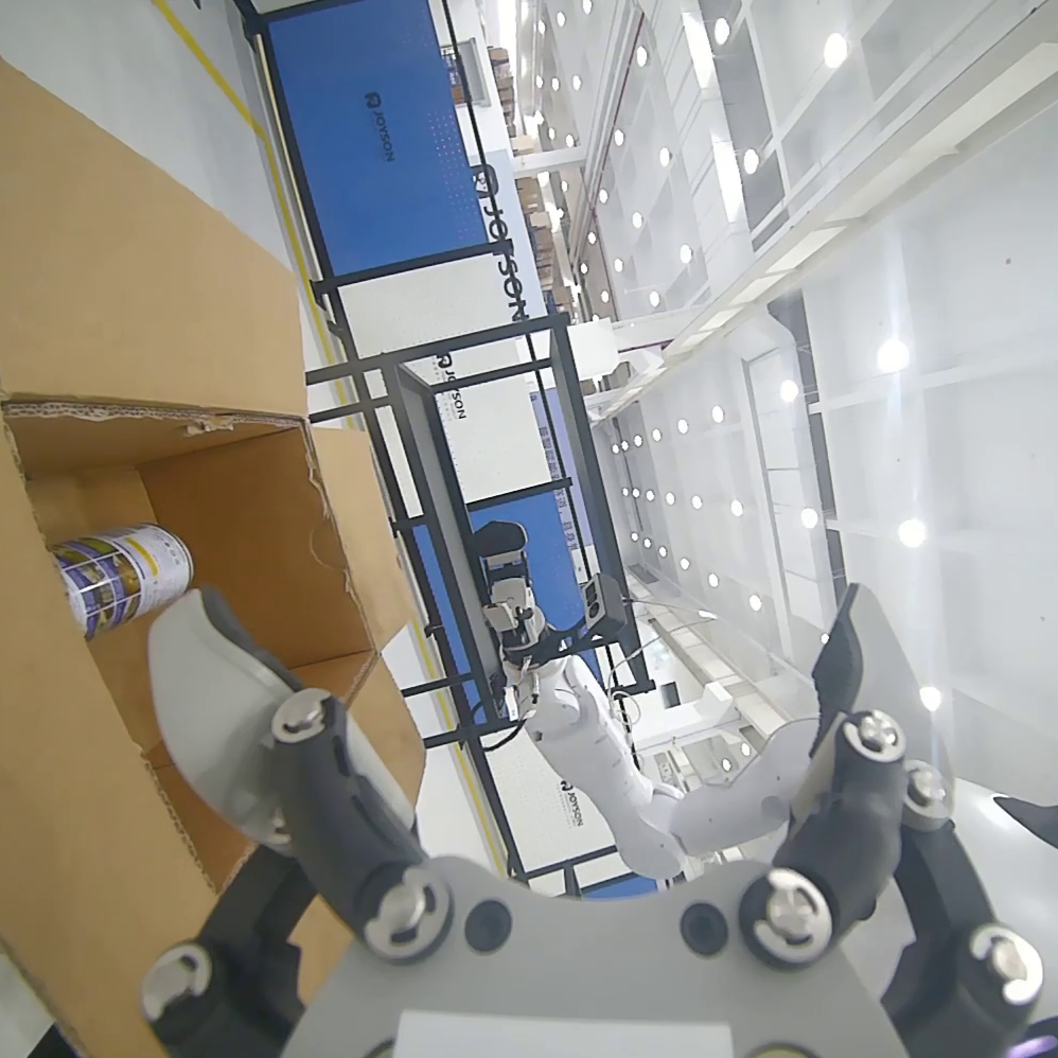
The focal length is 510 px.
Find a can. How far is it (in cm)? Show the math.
Location: (121, 578)
Edge pixels: (108, 532), (145, 614)
Span in pixels = sqrt((145 - 108)**2 + (614 - 532)**2) = 90 px
Real span ~ 5.8 cm
Distance = focal length * real span / span in pixels = 510 * 5.8 / 90 = 32.9 cm
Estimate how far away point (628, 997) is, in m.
0.053
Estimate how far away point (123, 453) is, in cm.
35.2
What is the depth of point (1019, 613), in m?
4.028
